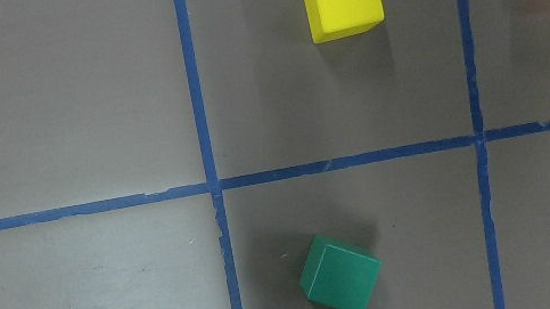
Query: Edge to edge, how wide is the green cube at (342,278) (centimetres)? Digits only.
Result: 6.1
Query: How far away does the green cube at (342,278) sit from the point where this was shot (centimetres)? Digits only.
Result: 43.3
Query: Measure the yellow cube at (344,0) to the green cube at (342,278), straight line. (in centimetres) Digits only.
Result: 22.2
